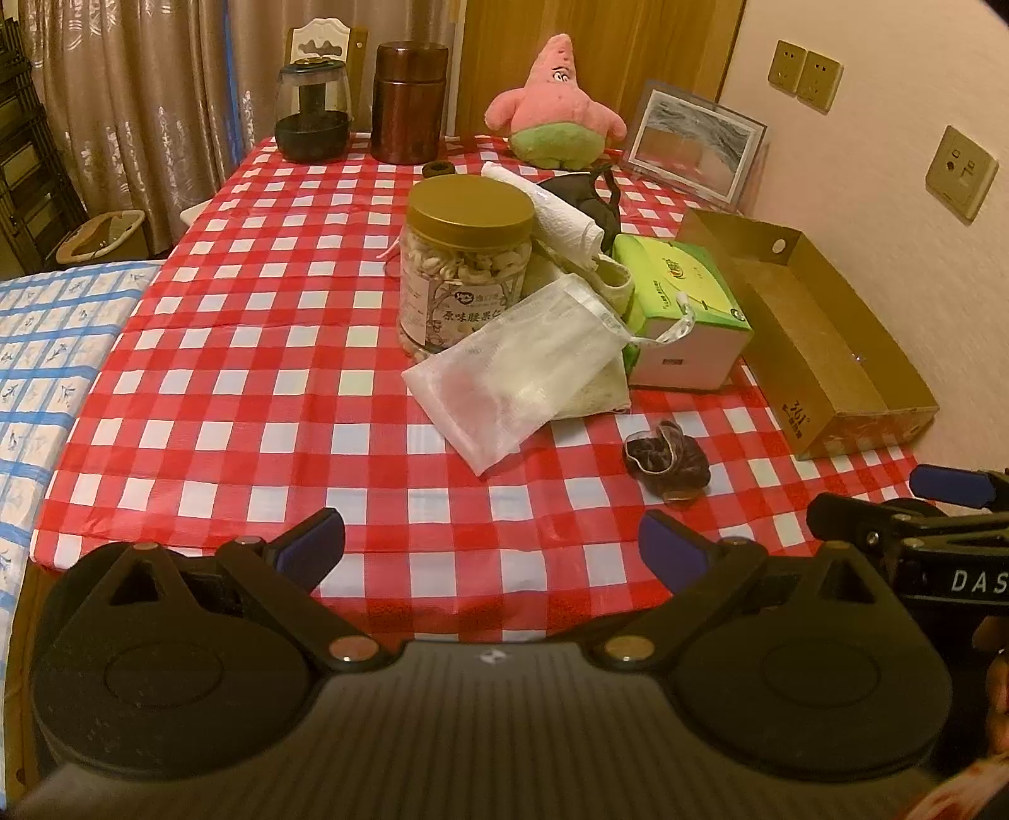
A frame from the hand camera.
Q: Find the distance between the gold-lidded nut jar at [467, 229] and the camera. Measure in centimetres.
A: 28.7 centimetres
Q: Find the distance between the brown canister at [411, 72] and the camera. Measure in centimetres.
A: 54.6 centimetres
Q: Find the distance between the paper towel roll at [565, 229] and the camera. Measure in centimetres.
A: 32.7 centimetres
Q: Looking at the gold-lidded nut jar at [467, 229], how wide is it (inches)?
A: 3.5 inches
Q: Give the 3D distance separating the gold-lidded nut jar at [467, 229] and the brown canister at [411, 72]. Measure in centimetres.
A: 45.0 centimetres
